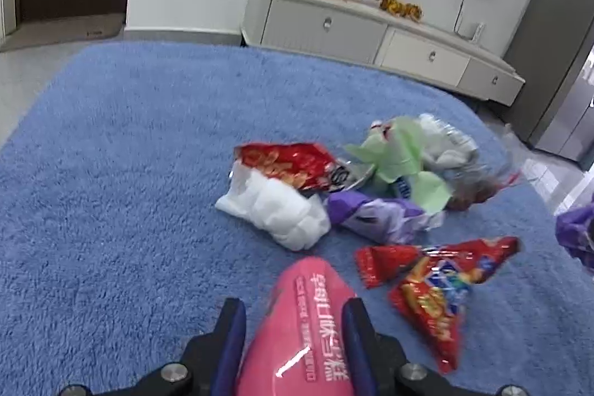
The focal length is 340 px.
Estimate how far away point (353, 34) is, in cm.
142.0
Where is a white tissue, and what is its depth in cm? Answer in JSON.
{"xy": [294, 220], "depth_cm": 20.1}
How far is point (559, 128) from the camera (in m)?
1.76
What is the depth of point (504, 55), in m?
1.94
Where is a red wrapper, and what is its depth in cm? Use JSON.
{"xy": [431, 295], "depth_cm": 18.0}
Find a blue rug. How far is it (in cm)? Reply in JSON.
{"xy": [90, 255], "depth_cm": 17.4}
